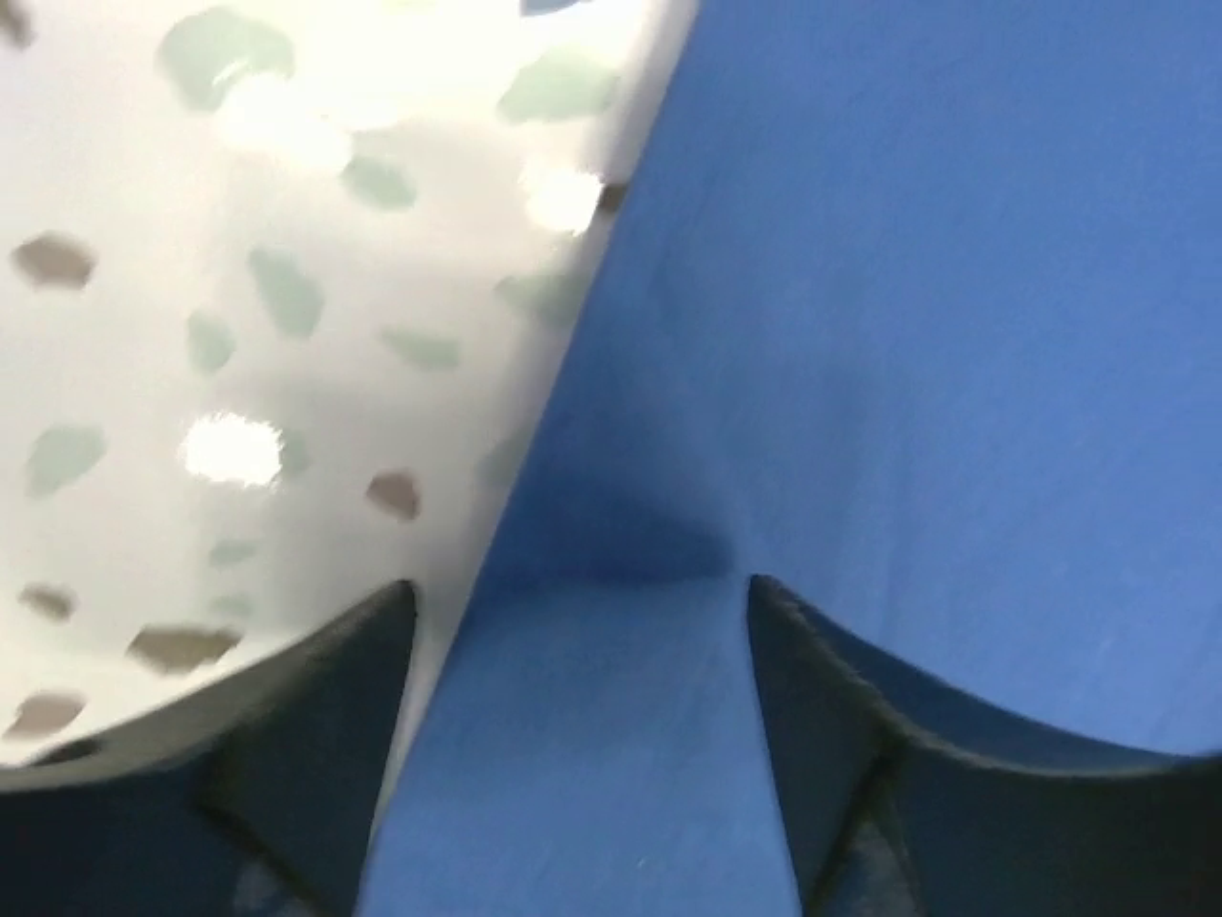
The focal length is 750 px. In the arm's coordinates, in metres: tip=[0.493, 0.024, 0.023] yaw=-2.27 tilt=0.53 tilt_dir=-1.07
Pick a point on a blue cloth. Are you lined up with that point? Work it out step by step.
Blue cloth: pixel (892, 363)
Where the gripper would land: (577, 575)
Gap right in the picture ~ 0.065 m
Gap up in the picture ~ 0.042 m
Picture right, in the arm's axes = (cos(yaw), sin(yaw)) = (cos(-2.27), sin(-2.27)) = (-0.644, -0.765)
Picture up, in the arm's axes = (-sin(yaw), cos(yaw)) = (0.765, -0.644)
Move = gap right * picture right + gap up * picture up = 0.065 * (-0.644, -0.765) + 0.042 * (0.765, -0.644) = (-0.010, -0.077) m
Target = tip + move = (0.493, 0.024) + (-0.010, -0.077) = (0.483, -0.053) m
Distance to move = sqrt((-0.010)**2 + (-0.077)**2) = 0.078 m
Lined up (within 0.02 m)? 0.078 >= 0.02, so no
